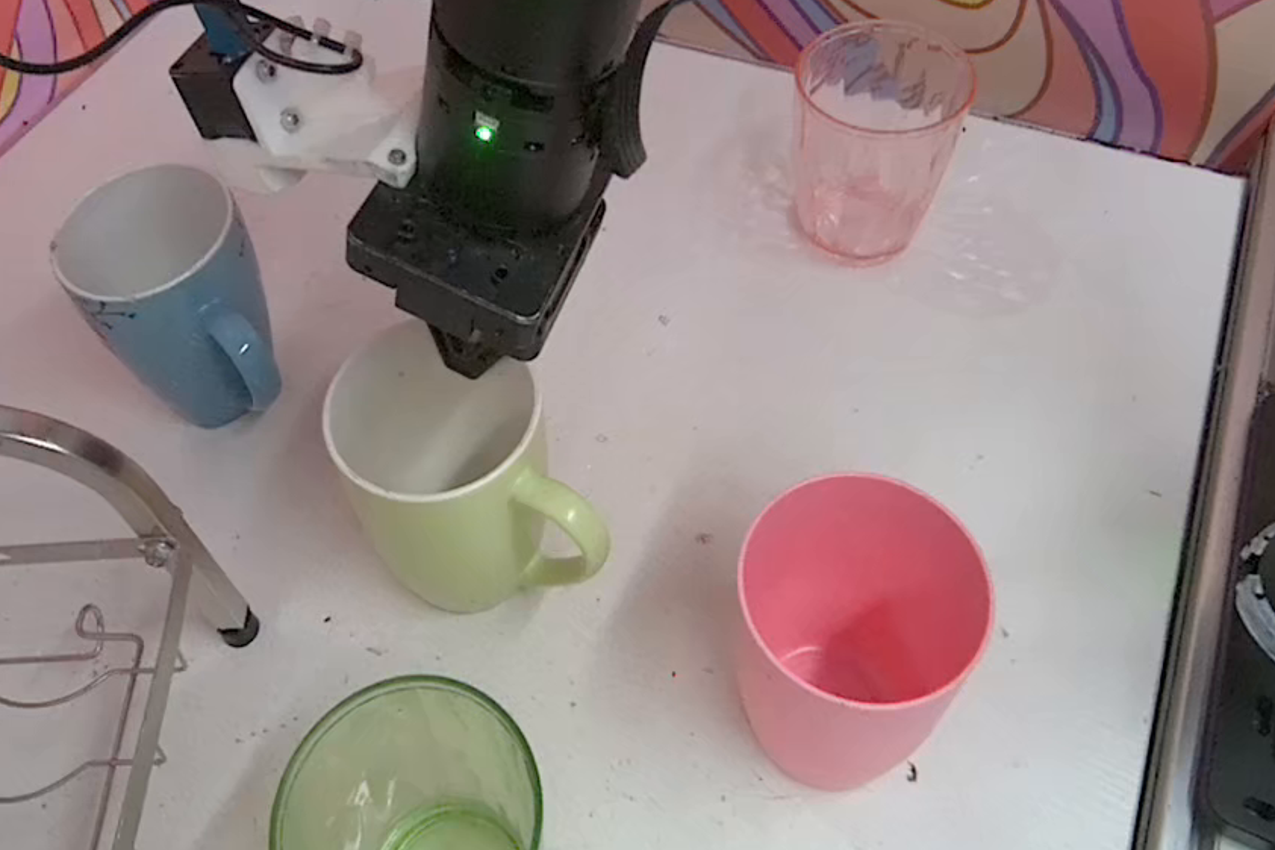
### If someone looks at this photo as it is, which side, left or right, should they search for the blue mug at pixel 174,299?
Left.

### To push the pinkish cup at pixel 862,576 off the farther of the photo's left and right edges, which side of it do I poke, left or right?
Right.

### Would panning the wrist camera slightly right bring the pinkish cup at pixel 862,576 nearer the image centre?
Yes.

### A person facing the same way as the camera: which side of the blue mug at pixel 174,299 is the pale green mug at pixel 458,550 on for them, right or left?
Right.

